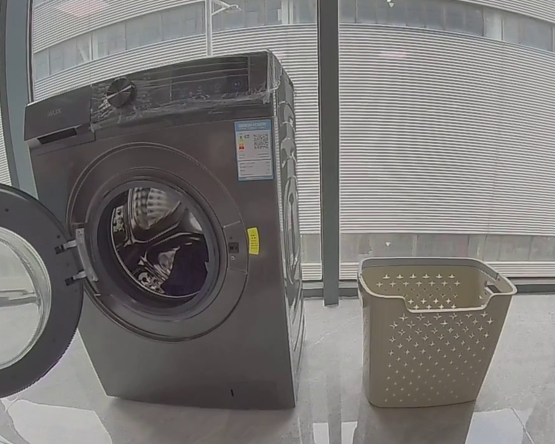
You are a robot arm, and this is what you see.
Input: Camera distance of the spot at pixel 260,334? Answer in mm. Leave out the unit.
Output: 704
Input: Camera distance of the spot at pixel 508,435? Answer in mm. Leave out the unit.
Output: 551
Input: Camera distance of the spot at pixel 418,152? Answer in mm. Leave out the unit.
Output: 1268
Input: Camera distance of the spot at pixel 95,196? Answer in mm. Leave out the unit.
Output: 692
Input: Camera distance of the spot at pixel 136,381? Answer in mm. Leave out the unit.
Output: 810
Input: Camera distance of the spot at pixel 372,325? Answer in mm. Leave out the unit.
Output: 688
